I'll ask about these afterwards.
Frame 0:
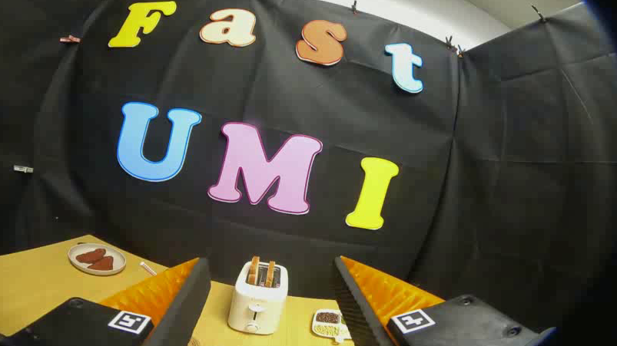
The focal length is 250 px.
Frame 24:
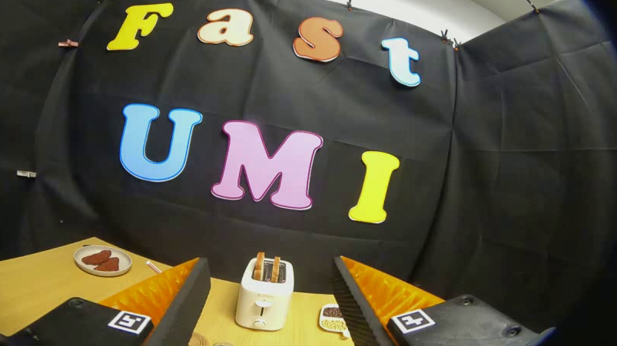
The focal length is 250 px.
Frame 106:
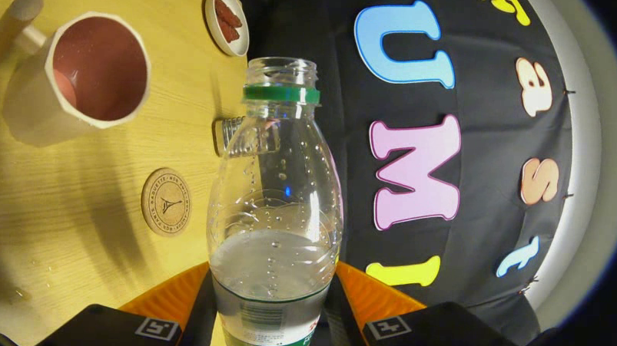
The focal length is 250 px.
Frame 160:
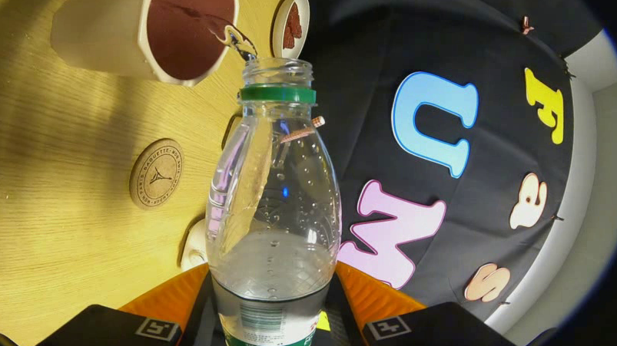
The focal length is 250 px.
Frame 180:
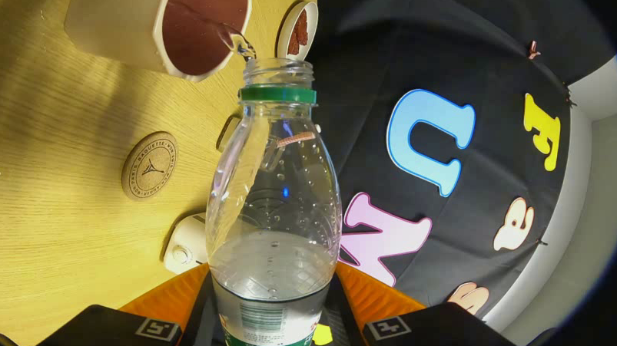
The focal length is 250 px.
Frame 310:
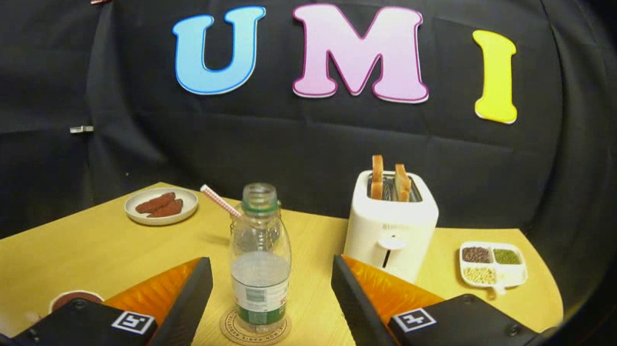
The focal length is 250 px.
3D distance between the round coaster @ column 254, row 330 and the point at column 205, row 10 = 0.889 m
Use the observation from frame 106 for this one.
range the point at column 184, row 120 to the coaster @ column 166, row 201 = 0.162 m
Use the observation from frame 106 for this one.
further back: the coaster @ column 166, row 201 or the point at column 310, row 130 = the coaster @ column 166, row 201
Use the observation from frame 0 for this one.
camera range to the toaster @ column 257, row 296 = 0.461 m
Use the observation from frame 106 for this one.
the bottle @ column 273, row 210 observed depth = 0.093 m
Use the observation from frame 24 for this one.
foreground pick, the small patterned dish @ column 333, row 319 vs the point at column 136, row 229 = the small patterned dish @ column 333, row 319
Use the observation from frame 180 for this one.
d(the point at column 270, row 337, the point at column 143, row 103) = 0.261 m
